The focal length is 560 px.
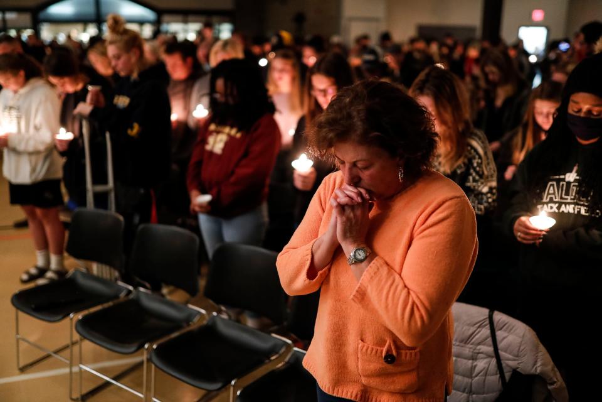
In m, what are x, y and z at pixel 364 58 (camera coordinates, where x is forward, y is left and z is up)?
(7.63, -0.86, 1.94)

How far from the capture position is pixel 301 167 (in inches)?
99.3

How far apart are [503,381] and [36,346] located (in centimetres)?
269

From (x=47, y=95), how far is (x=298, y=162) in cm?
248

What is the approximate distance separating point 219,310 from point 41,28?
15630 mm

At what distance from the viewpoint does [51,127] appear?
4078 millimetres

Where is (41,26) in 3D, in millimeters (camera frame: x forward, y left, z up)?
(16047, 7465, 4998)

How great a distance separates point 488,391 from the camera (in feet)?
6.84

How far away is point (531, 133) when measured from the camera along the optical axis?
132 inches

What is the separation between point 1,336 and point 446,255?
11.1 feet

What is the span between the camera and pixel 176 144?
17.0 feet

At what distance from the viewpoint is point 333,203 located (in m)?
1.32

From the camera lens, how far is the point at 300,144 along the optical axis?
3400 millimetres

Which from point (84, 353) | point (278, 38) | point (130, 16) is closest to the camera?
point (84, 353)

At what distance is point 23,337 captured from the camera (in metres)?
3.56

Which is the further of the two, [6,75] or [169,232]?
[6,75]

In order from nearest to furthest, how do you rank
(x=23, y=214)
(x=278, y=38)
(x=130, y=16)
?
(x=23, y=214) → (x=278, y=38) → (x=130, y=16)

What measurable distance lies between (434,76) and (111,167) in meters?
2.36

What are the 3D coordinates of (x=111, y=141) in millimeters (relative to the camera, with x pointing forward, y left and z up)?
(3863, 1312, 410)

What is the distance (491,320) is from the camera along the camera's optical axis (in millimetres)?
2098

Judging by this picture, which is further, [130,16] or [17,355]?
[130,16]

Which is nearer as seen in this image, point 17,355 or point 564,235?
point 564,235

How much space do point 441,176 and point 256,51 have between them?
9.09 metres
